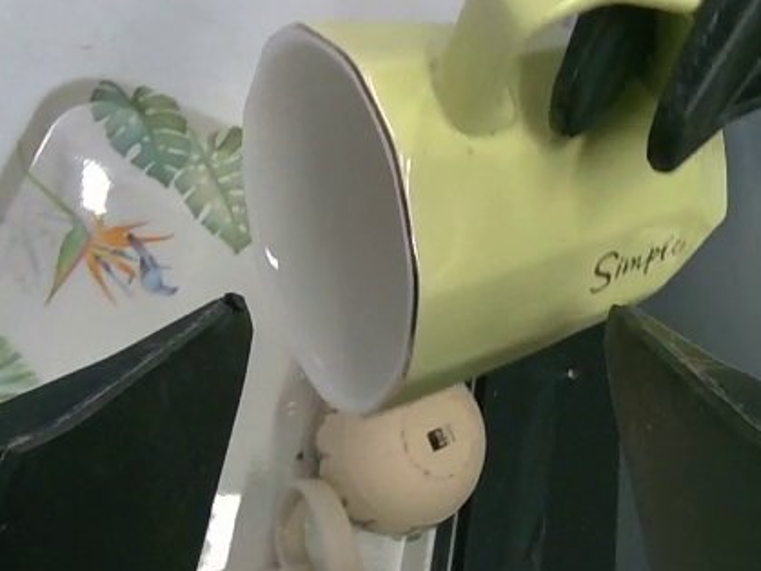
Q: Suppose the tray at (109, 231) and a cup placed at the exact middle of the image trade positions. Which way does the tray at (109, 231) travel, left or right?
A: right
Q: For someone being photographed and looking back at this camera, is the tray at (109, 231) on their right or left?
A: right
